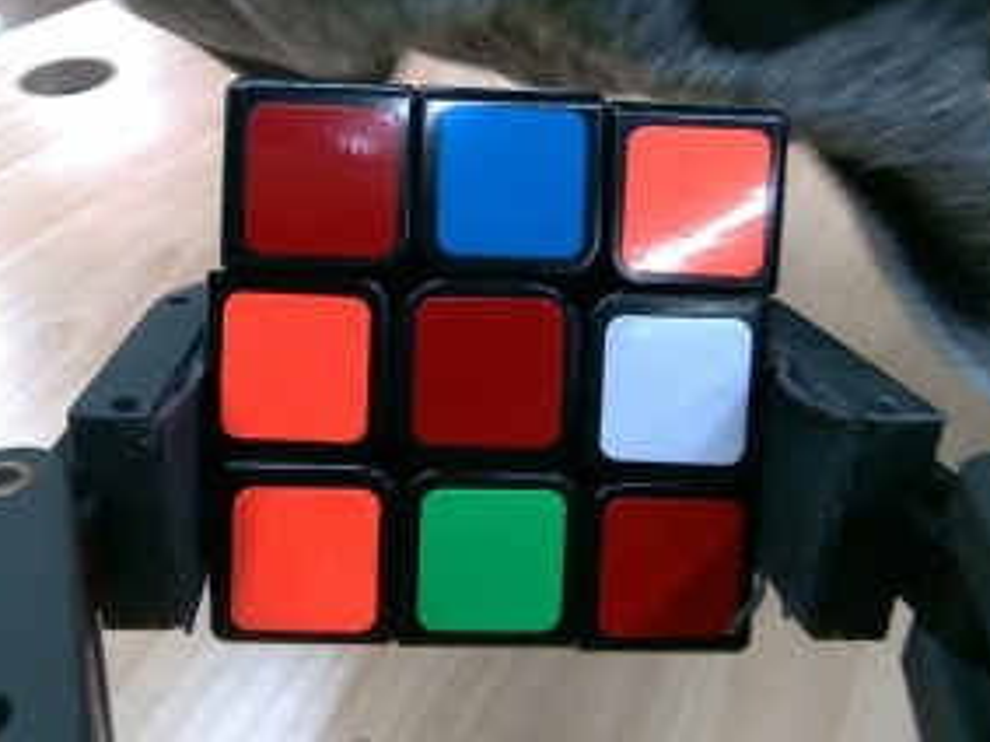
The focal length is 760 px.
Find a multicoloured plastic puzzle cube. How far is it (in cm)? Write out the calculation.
Pixel: (491, 288)
Edges: (209, 358), (758, 376)
Apparent size = sqrt((758 - 209)^2 + (376 - 358)^2) = 549 px
Real size: about 6.0 cm
Depth = focal length * real size / apparent size = 760 * 6.0 / 549 = 8.3 cm
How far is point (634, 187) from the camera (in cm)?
8.3
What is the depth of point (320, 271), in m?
0.084
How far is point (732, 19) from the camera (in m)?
0.122
